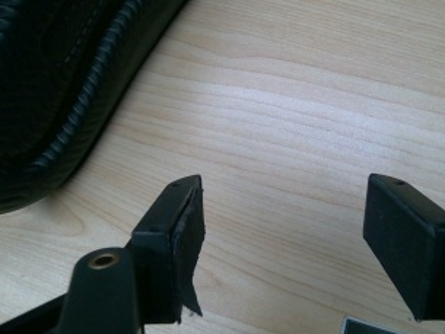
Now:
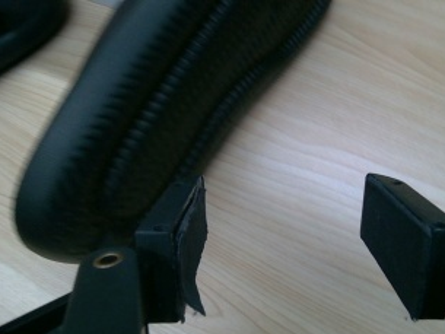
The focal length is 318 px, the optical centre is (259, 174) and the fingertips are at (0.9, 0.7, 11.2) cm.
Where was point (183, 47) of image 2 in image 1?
out of view
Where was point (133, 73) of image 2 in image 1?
out of view
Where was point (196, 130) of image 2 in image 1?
[80, 57]
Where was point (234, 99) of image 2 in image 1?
[123, 29]
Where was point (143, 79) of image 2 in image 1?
out of view
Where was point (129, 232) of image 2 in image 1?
[24, 175]
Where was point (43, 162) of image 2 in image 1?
out of view
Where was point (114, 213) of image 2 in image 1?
out of view
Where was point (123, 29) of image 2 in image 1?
out of view
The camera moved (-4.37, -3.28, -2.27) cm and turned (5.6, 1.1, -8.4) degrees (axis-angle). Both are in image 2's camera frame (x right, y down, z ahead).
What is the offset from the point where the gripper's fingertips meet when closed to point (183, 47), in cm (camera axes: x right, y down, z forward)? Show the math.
Same point in image 1: out of view, so can't triangulate
Estimated depth: about 15.3 cm
Right of the camera = (x - centre x) * depth / focal length = (183 - 259) * 15.3 / 318 = -3.7 cm
Down from the camera = (y - centre y) * depth / focal length = (47 - 174) * 15.3 / 318 = -6.1 cm
From the fingertips = (right, down, depth) - fingertips = (-3.7, -6.1, 15.3) - (0.9, 0.7, 11.2) = (-4.6, -6.8, 4.1) cm
Would closing now pinch that exact spot? no
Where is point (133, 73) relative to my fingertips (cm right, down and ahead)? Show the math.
Same point in image 1: out of view, so can't triangulate
Estimated depth: about 13.8 cm
Right of the camera = (x - centre x) * depth / focal length = (133 - 259) * 13.8 / 318 = -5.5 cm
Down from the camera = (y - centre y) * depth / focal length = (73 - 174) * 13.8 / 318 = -4.4 cm
From the fingertips = (right, down, depth) - fingertips = (-5.5, -4.4, 13.8) - (0.9, 0.7, 11.2) = (-6.4, -5.1, 2.6) cm
Would closing now pinch that exact spot? no
